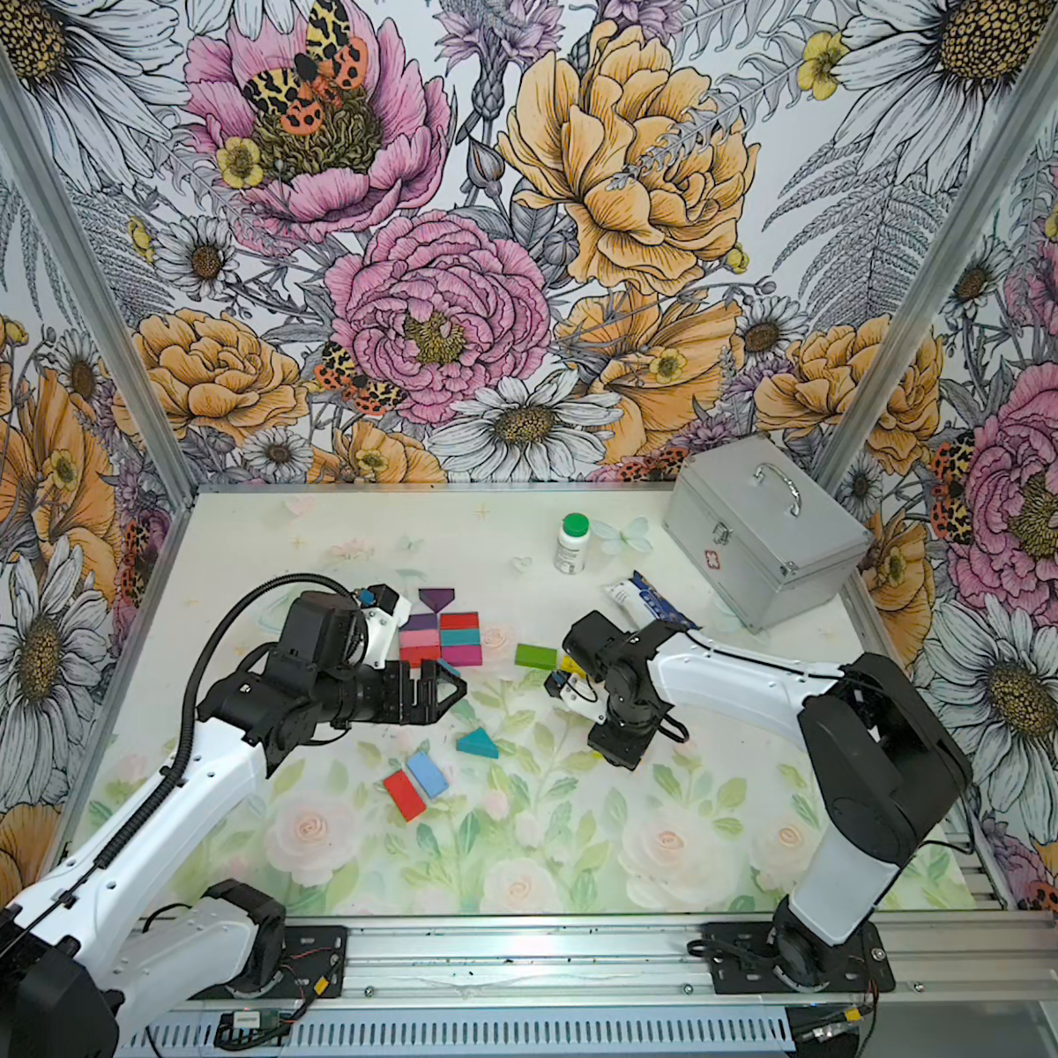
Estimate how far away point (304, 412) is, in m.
1.150
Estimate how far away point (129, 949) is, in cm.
52.9
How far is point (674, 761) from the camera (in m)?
0.911
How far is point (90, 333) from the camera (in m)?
0.984
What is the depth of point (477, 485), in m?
1.284
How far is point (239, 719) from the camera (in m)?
0.563
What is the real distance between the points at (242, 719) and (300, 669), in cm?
6.7
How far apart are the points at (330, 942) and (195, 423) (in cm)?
84.8
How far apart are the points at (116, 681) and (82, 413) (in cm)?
41.0
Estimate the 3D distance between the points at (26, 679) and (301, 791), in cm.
37.1
